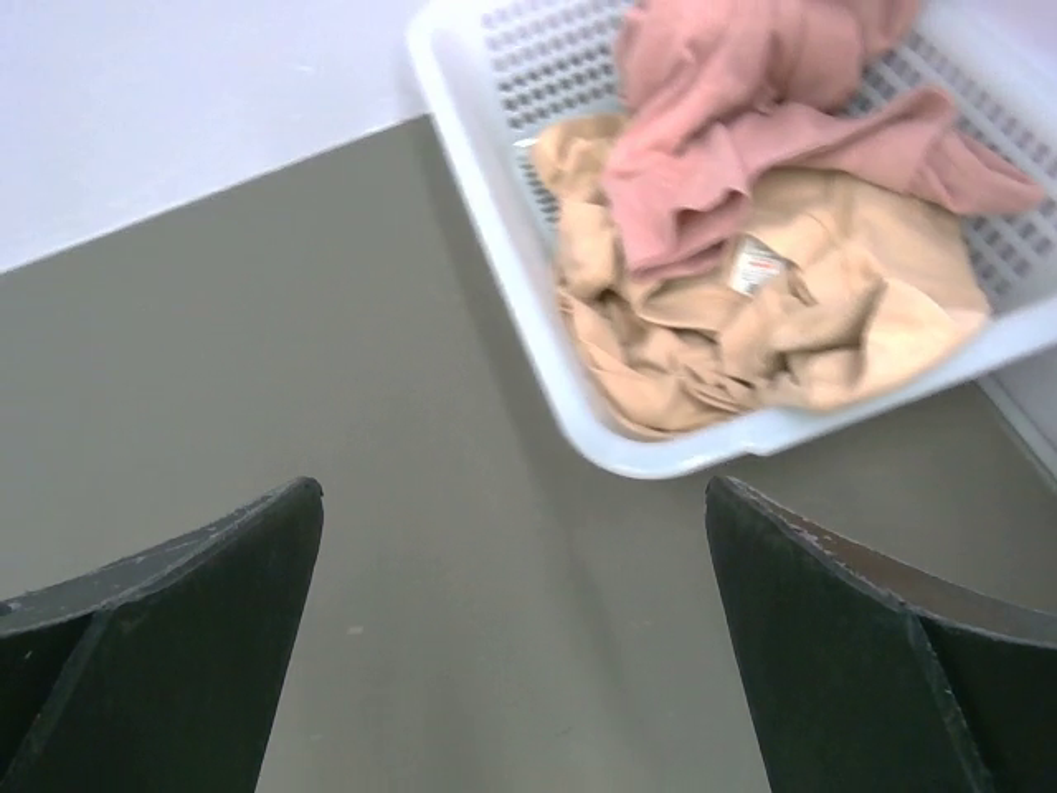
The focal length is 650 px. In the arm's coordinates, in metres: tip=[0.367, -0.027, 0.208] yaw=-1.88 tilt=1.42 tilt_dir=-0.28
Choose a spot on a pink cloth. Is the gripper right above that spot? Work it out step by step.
Pink cloth: at (732, 83)
Where the gripper would land: (590, 647)
Gap right in the picture ≈ 0.099 m
Gap up in the picture ≈ 0.267 m
Picture right, in the arm's axes = (cos(yaw), sin(yaw)) = (cos(-1.88), sin(-1.88)) = (-0.304, -0.953)
Picture up, in the arm's axes = (-sin(yaw), cos(yaw)) = (0.953, -0.304)
Move = gap right × picture right + gap up × picture up = 0.099 × (-0.304, -0.953) + 0.267 × (0.953, -0.304) = (0.224, -0.176) m
Goal = tip + move = (0.367, -0.027) + (0.224, -0.176) = (0.591, -0.203) m
Distance to move = √(0.224² + (-0.176)²) = 0.285 m
Lined up (within 0.02 m)? 0.285 ≥ 0.02, so no
